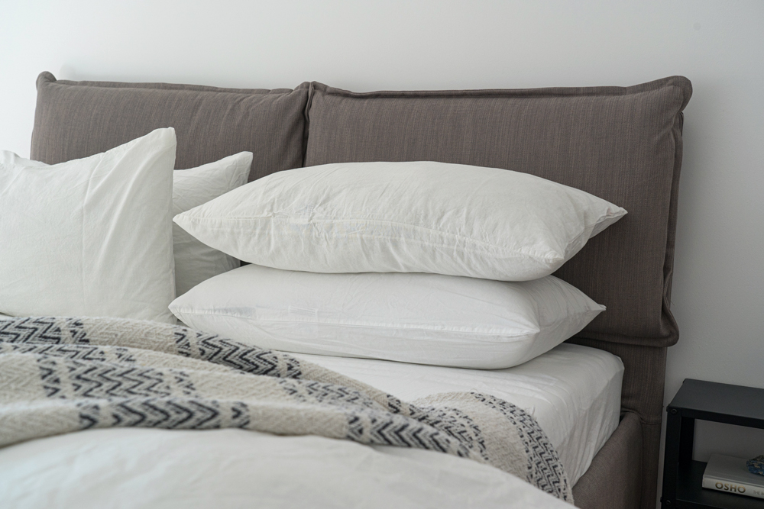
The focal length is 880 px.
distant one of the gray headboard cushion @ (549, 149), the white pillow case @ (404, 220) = gray headboard cushion
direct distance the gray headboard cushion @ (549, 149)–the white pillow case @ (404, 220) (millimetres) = 403
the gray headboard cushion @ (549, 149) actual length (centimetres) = 71
